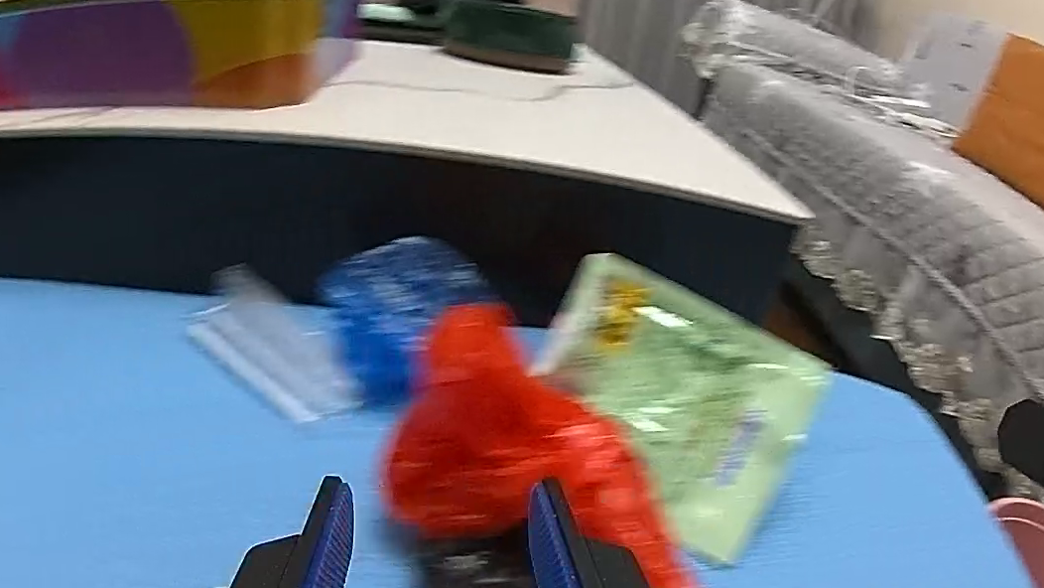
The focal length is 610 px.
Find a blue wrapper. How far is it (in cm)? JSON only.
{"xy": [404, 319], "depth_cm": 26.8}
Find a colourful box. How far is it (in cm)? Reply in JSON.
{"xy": [166, 41], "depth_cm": 27.9}
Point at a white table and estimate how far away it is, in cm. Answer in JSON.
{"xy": [543, 130], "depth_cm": 33.8}
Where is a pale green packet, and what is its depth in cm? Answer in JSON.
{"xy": [692, 408], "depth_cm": 24.6}
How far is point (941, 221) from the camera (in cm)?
64.8
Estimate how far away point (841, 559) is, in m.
0.219
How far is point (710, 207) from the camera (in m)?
0.292
